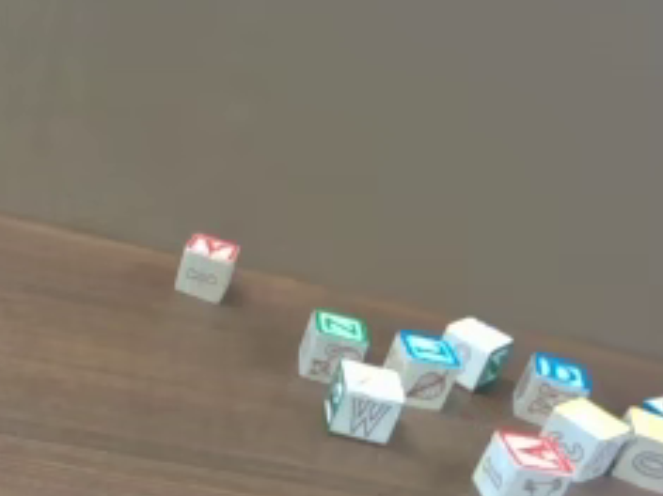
**Question:** Report the depth value at pixel (201,218).
**Answer:** 622 millimetres from the camera.

**Question:** Give the 3D distance separating pixel (1,407) and pixel (599,77).
**Answer:** About 417 millimetres.

**Question:** Which is at a greater distance from the camera, pixel (647,173) or pixel (204,412)?
**Answer:** Pixel (647,173) is deeper.

**Question:** what depth is pixel (52,204) at
**Answer:** It's 603 millimetres away.

